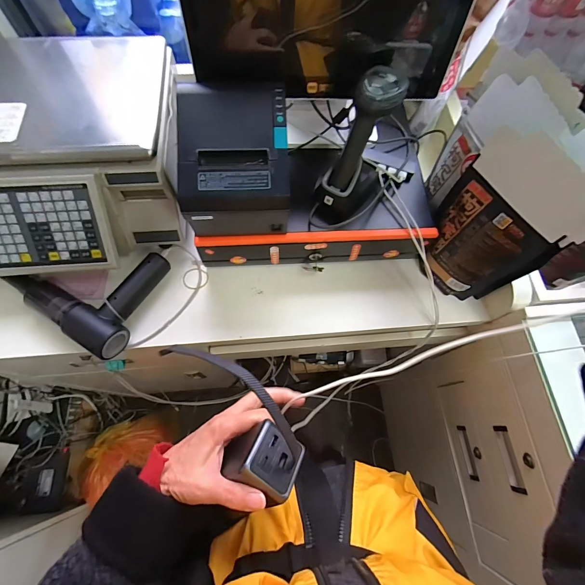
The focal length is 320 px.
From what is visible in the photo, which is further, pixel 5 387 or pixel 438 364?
pixel 5 387

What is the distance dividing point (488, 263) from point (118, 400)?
122.5 centimetres

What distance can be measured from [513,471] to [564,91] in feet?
1.896

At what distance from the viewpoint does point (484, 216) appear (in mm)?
470

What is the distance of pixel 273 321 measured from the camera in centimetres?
59.5

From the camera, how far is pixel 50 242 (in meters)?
0.490

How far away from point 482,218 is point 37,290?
706mm

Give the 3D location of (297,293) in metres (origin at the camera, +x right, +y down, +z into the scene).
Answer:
(0.009, 0.001, 0.608)

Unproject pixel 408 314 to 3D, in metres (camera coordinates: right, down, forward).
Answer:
(0.215, 0.041, 0.597)

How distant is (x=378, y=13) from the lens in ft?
2.394

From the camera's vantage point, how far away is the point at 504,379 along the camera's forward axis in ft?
1.861

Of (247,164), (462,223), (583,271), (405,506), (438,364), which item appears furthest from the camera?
(438,364)

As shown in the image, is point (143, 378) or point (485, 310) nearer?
point (485, 310)

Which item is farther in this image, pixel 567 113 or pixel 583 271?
pixel 583 271

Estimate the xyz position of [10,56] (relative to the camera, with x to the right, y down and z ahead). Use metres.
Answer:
(-0.471, -0.396, 0.540)

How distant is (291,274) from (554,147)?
1.326ft

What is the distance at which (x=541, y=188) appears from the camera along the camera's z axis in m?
0.395

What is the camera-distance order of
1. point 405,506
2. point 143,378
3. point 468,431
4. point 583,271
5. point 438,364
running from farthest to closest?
point 143,378
point 438,364
point 468,431
point 583,271
point 405,506

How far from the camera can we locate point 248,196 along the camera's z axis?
1.412ft

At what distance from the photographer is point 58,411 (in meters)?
1.027

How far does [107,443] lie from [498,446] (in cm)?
105.3

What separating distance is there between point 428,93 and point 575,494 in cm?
54.4

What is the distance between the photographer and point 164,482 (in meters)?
0.291
